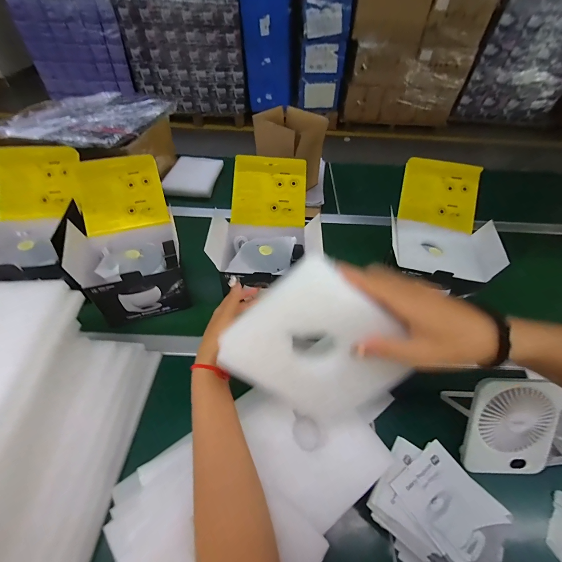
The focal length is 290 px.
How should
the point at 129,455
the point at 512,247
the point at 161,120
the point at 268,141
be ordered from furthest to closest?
the point at 512,247, the point at 161,120, the point at 268,141, the point at 129,455

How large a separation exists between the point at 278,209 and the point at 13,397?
1.749 ft

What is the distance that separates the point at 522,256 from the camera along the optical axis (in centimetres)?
111.4

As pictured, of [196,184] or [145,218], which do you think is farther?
[196,184]

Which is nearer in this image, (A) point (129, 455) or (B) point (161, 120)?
(A) point (129, 455)

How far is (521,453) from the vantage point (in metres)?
0.453

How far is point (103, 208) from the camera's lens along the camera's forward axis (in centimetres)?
61.5

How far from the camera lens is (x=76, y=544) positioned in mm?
364

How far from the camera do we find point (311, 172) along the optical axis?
3.040ft

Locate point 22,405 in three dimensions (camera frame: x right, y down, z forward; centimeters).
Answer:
(-30.4, 14.7, 33.9)

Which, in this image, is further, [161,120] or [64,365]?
[161,120]

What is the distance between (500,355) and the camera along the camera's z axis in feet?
0.776

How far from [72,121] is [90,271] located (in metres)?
0.578

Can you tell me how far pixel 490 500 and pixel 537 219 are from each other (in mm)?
1204

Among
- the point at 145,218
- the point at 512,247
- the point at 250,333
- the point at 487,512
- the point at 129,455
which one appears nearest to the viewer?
the point at 250,333

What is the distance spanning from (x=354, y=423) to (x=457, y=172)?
0.602 m

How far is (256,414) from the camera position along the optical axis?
15.61 inches

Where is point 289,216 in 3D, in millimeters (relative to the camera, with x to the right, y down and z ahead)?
(20, -146, 652)

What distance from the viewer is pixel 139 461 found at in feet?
1.531

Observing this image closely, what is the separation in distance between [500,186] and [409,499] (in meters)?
1.314

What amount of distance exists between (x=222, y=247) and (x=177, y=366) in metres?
0.253

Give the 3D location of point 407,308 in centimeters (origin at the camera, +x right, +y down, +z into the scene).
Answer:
(11.3, 2.4, 25.8)

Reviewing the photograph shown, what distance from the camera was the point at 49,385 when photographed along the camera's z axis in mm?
376
